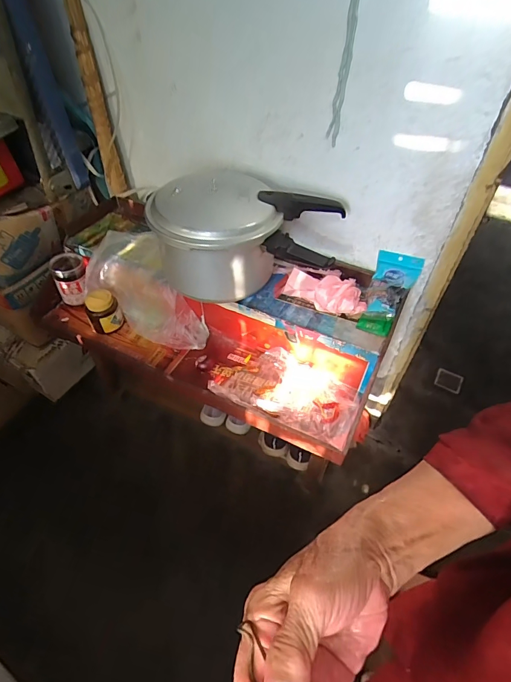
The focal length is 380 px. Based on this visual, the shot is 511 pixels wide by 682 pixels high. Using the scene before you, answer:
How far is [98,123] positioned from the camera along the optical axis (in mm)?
1069

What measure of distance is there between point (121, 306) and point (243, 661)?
0.922 m

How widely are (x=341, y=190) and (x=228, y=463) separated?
2.939ft

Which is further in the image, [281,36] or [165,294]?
[165,294]

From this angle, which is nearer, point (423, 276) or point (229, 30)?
point (229, 30)

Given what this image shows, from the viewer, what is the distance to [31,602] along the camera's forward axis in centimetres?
97.7

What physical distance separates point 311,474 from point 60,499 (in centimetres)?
77.4

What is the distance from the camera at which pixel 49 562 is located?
40.75 inches

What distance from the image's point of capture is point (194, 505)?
120.7 centimetres

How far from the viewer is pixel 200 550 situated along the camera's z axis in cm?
115.0

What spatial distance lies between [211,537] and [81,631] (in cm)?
39.0

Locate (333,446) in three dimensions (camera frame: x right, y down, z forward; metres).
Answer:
(0.158, 0.213, 0.769)

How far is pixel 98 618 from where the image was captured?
3.269 ft

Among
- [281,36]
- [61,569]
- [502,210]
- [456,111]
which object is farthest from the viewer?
[502,210]

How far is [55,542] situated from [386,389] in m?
1.052

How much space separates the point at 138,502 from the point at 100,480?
136mm

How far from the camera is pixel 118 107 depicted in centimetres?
106.4

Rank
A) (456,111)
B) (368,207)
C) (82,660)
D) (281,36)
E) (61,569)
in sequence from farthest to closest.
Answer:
(61,569) > (82,660) > (368,207) > (456,111) > (281,36)

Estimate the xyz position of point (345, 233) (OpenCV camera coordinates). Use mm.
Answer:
(210, -252, 892)

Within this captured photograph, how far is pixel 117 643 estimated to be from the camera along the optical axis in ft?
3.203

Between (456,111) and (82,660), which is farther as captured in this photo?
(82,660)

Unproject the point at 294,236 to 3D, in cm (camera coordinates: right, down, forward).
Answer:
(9.8, -26.4, 95.9)

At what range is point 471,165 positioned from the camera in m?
0.668
